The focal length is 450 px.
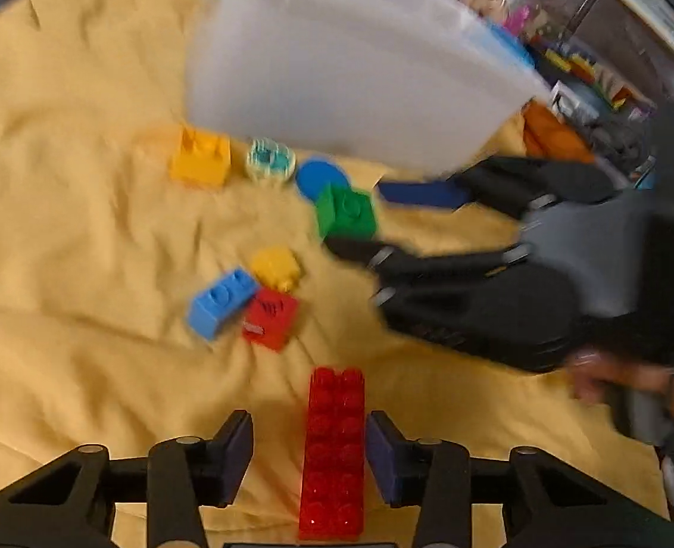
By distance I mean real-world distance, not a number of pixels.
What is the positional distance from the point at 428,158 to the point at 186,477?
0.328m

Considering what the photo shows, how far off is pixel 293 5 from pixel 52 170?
0.160 m

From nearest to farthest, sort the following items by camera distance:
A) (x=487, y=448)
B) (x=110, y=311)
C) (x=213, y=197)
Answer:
(x=110, y=311)
(x=487, y=448)
(x=213, y=197)

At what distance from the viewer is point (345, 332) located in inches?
9.02

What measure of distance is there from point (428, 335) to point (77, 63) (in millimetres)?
302

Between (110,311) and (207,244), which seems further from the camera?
(207,244)

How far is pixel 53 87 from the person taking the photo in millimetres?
240

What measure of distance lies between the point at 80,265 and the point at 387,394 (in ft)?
0.525

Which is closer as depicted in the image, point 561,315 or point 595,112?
point 561,315

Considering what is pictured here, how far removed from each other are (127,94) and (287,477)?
0.267 meters

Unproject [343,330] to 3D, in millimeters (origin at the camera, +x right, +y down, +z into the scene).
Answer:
(3, 29, 229)

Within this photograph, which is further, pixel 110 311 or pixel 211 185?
pixel 211 185

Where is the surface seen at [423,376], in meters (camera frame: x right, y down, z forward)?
(0.047, 0.054, 0.233)

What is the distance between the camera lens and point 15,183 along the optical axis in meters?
0.187

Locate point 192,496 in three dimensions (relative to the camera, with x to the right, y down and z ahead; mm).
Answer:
(-27, 41, 72)

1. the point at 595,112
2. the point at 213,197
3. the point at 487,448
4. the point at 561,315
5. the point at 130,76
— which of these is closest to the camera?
the point at 561,315

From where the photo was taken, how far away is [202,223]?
9.02 inches

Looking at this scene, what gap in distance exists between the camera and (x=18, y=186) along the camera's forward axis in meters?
0.187

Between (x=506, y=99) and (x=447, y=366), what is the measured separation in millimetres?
212

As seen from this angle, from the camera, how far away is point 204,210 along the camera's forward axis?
9.27 inches

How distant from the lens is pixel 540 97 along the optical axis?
30.6cm

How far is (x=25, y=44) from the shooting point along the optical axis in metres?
0.246

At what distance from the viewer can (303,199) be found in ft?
0.936
